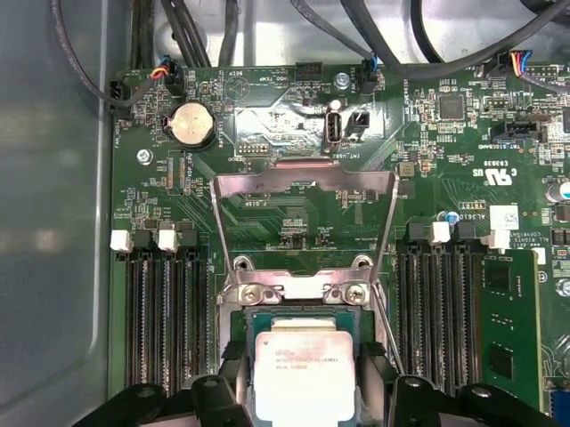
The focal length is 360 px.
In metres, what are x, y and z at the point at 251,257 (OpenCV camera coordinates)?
(-0.014, 0.019, 0.164)

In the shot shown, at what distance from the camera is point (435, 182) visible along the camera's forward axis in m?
0.164

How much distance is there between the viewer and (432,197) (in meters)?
0.164

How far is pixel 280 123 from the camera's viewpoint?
0.551 feet

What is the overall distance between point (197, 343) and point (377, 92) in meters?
0.145

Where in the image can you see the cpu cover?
(267, 180)

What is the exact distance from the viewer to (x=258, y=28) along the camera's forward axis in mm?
186

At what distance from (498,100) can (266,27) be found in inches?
4.79

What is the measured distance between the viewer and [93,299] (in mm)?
156

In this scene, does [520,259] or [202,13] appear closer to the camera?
[520,259]

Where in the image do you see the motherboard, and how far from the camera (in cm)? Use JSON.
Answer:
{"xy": [445, 178], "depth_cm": 16.4}

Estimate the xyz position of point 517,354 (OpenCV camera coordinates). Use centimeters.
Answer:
(9.0, 5.2, 13.3)

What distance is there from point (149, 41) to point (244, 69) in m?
0.060

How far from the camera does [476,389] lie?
0.335 feet

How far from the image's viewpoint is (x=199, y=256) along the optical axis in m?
0.163

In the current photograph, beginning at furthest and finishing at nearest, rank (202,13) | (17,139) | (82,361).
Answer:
(202,13)
(82,361)
(17,139)

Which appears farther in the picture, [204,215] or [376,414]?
[204,215]

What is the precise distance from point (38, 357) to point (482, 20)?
0.251 m

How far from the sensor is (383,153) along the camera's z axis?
16.6cm
